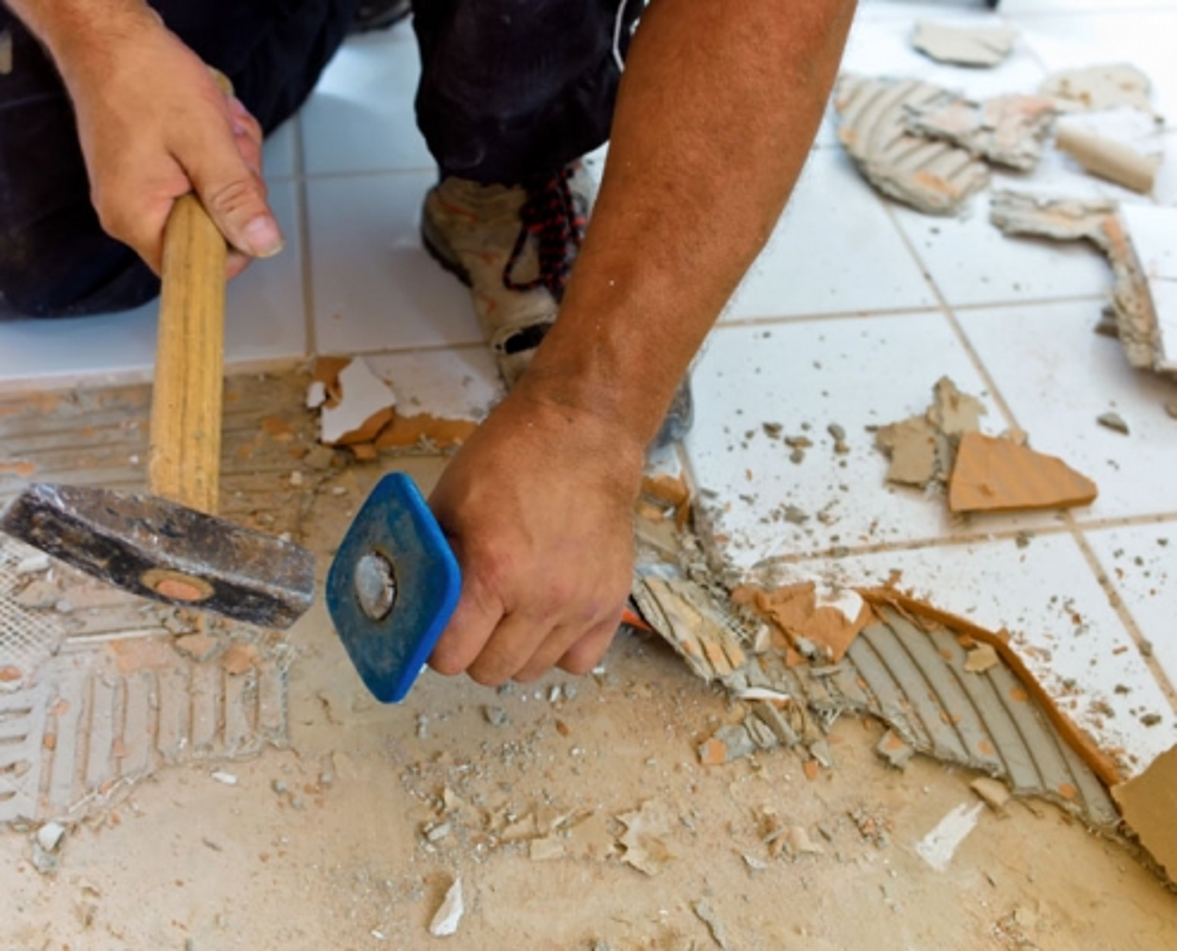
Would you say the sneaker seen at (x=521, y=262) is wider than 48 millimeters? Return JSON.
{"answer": true}
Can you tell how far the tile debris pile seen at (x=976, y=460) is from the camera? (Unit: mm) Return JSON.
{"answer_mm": 1104}
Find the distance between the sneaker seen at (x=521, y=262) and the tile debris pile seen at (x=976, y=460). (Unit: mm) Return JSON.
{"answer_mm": 331}
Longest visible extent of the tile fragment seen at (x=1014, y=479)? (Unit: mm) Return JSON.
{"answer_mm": 94}
